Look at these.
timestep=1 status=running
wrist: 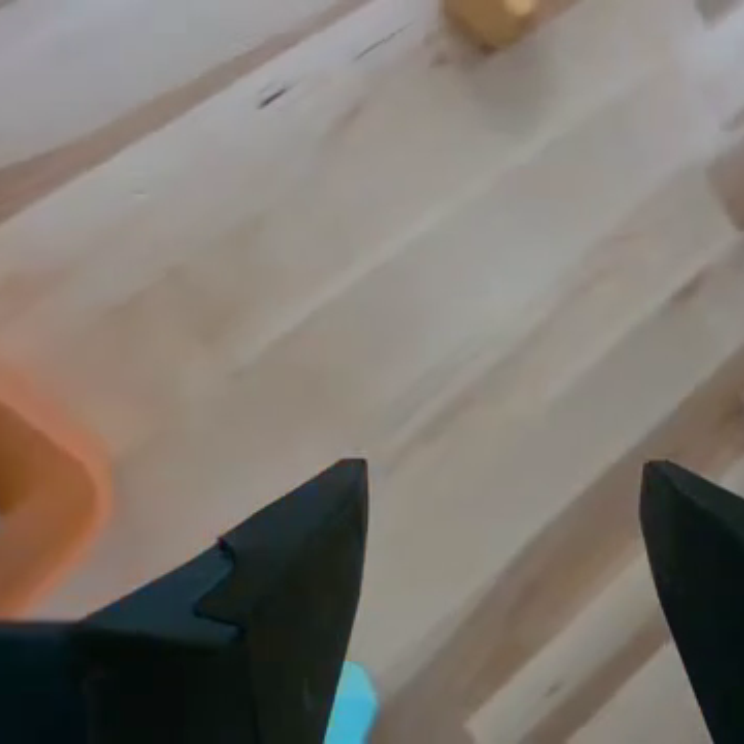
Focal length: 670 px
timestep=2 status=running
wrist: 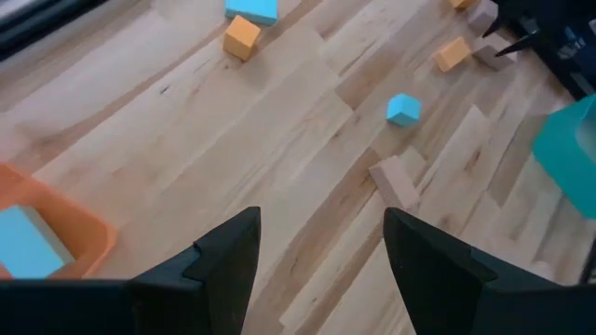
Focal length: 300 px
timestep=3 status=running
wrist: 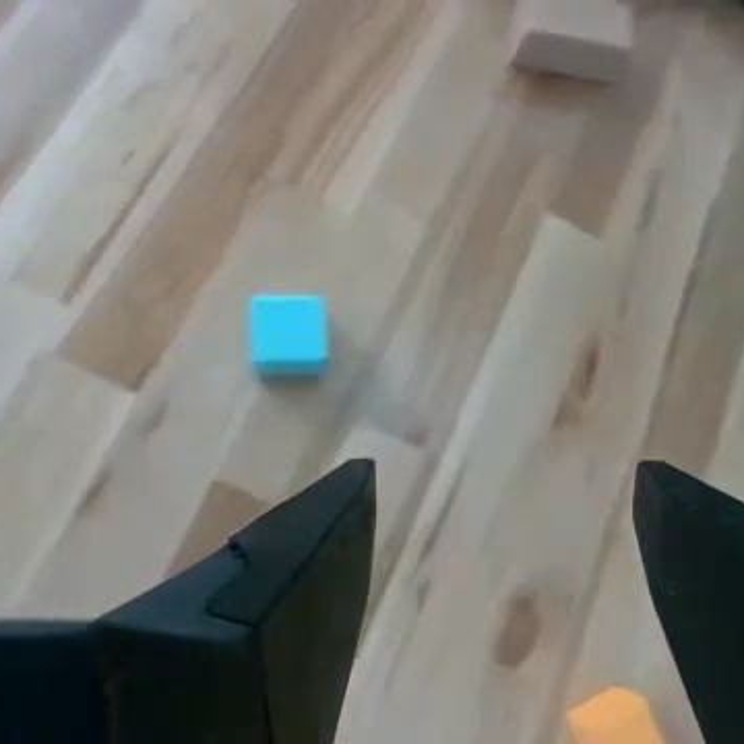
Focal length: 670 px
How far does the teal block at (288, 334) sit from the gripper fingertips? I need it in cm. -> 19.2 centimetres
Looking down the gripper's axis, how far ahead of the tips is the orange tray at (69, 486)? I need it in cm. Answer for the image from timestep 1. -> 11.6 centimetres
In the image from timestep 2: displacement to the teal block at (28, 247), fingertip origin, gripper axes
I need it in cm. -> 22.2 centimetres to the left, 8.0 centimetres down, 10.1 centimetres forward
